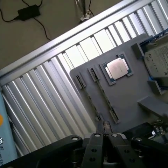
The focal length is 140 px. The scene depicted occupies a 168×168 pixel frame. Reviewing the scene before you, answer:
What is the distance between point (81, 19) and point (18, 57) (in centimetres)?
67.6

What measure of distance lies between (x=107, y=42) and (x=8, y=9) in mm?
1200

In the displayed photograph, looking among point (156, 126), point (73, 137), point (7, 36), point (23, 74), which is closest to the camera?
point (73, 137)

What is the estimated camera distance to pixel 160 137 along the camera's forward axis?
0.343m

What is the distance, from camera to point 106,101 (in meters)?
0.333

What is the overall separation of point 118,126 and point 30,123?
22.0 centimetres

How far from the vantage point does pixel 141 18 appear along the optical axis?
32.8 centimetres

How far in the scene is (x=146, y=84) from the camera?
326mm

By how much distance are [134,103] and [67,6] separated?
3.587 ft

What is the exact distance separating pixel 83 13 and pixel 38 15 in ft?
1.863

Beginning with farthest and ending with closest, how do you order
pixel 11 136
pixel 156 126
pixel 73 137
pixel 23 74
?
pixel 23 74
pixel 11 136
pixel 156 126
pixel 73 137

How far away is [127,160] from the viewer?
0.233ft

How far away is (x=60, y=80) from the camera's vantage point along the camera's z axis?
345 millimetres

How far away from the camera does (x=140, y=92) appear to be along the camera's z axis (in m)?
0.328

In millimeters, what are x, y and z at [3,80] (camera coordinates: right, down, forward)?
(-198, -9, 346)

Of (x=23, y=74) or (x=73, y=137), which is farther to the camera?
(x=23, y=74)

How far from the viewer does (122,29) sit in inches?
13.02

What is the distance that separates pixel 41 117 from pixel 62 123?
56 mm

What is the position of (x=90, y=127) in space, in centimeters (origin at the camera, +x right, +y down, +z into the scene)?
(1.6, 11.1, 34.7)

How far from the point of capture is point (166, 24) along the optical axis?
326mm

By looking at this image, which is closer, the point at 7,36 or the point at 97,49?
the point at 97,49

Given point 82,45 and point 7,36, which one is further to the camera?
point 7,36

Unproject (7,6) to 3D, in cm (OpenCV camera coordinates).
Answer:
(-62.8, -64.1, 117.0)
